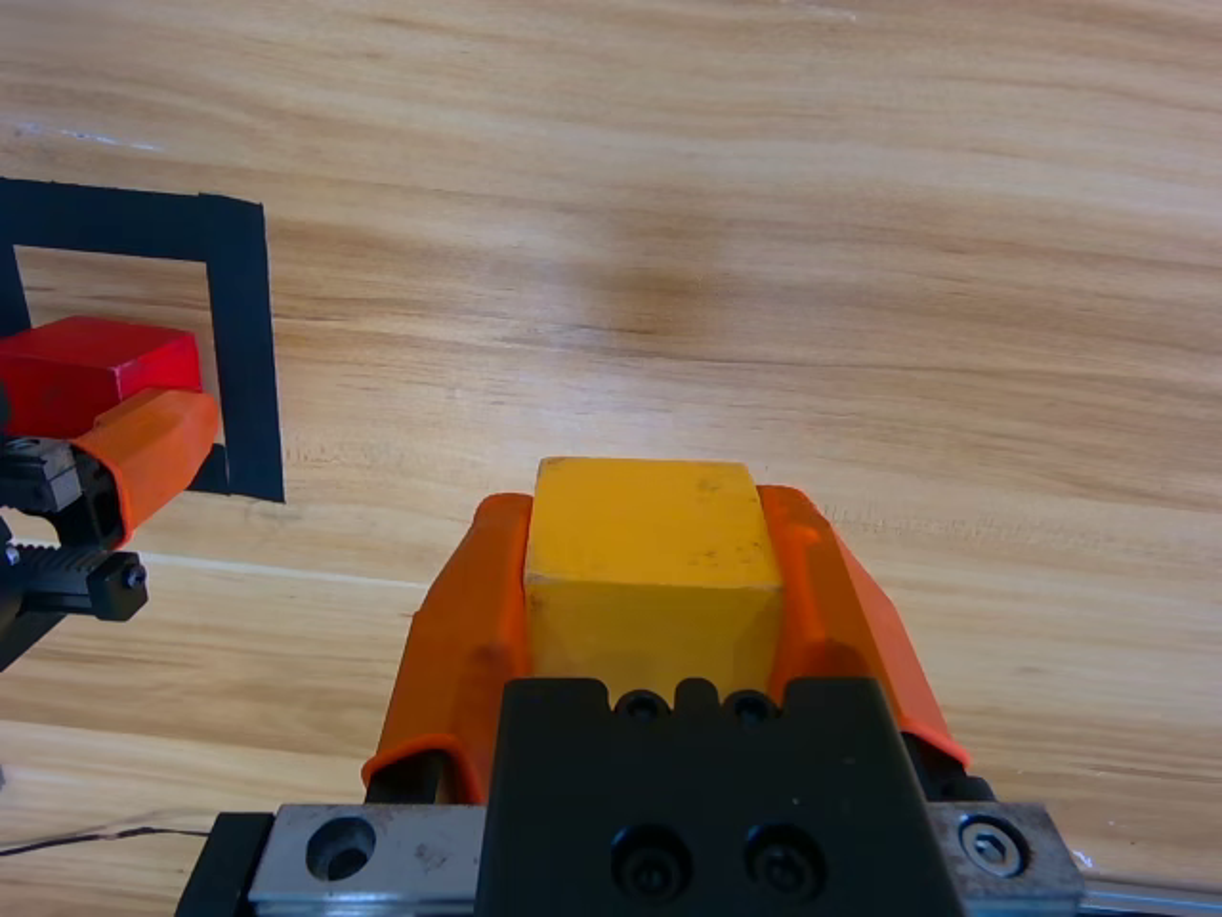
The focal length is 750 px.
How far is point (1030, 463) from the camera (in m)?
0.250
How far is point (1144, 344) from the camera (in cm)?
23.3
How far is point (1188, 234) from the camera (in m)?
0.219
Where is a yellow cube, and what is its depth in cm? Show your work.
Position in the image: (652, 564)
Edges: (526, 580), (779, 580)
Size in the image = 779 - 526 = 253 px
Real size ≈ 4.0 cm
Distance = focal length × real size / size in the image = 750 × 4.0 / 253 = 11.9 cm
